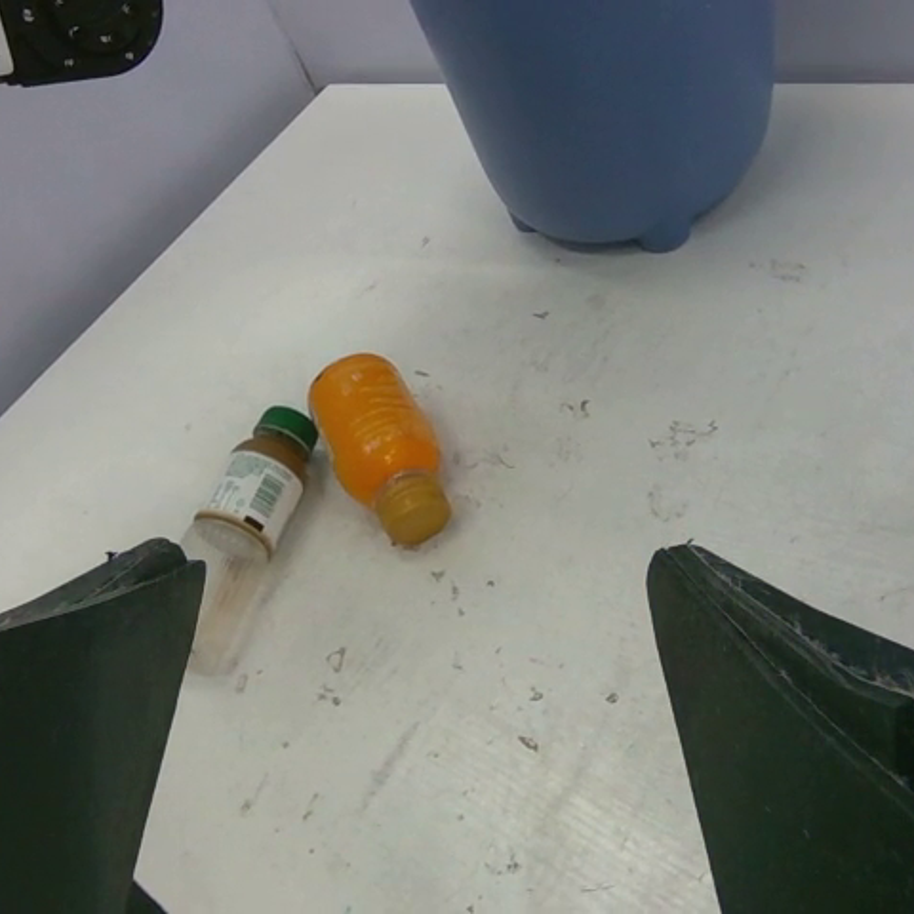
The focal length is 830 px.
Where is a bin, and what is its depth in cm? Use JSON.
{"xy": [598, 115], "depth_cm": 48.4}
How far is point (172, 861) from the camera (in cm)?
41.6
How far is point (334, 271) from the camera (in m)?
0.701
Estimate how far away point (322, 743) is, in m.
0.428
